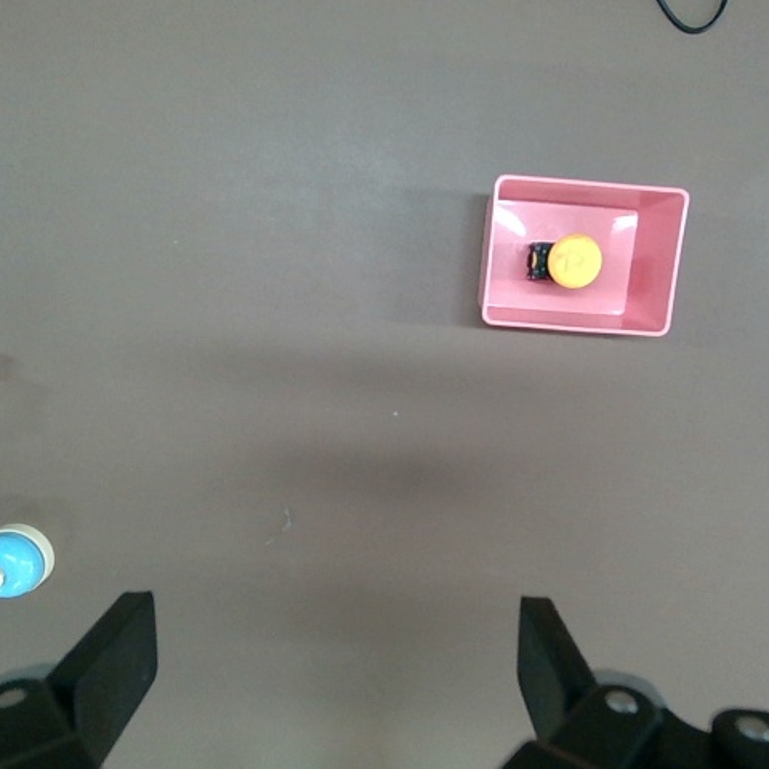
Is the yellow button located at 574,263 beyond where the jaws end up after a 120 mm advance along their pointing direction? Yes.
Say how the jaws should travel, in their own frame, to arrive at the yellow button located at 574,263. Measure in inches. Shift 6.0 in to the right, 4.5 in up and 11.8 in forward.
